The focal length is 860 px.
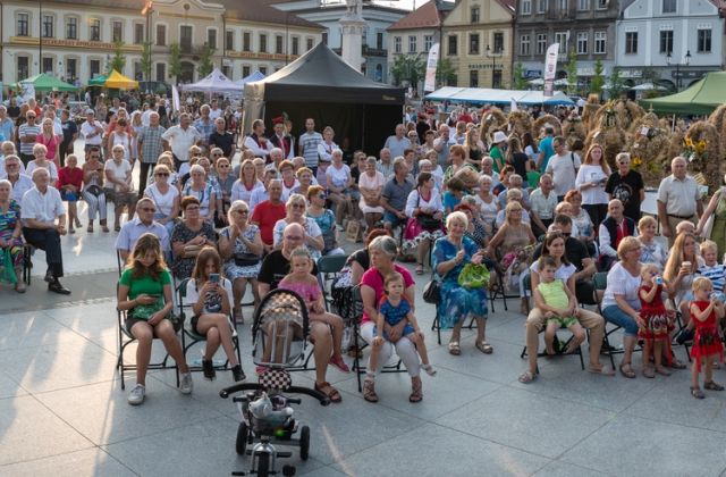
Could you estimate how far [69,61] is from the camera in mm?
72875

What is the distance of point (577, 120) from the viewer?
58.5ft

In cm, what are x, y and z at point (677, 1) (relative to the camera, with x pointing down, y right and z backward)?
(-1702, 2265, -6206)

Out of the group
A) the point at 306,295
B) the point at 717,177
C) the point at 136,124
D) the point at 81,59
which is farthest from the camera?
the point at 81,59

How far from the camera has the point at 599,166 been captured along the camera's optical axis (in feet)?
38.1

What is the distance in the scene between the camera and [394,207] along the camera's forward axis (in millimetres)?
12398

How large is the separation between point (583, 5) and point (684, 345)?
63598 millimetres

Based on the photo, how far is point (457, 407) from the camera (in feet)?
21.9

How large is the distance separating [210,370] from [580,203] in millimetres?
5125

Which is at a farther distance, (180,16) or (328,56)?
(180,16)

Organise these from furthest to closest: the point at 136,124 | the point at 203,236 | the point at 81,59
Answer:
the point at 81,59
the point at 136,124
the point at 203,236

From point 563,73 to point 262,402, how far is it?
66472 mm

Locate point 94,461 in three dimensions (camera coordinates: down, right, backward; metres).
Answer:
(1.42, -1.71, -5.48)

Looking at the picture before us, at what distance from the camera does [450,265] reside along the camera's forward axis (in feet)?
26.3

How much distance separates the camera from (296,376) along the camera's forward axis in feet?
24.0

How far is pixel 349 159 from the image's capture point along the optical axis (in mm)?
19484

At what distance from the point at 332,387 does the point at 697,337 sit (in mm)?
3010

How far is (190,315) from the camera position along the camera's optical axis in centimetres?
920

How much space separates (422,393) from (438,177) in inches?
297

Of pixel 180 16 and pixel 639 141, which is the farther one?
pixel 180 16

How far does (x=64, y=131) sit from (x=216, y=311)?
15.5m

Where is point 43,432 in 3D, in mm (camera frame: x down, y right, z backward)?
(1333, -2201, -5945)

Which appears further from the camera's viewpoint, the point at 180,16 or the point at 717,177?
the point at 180,16
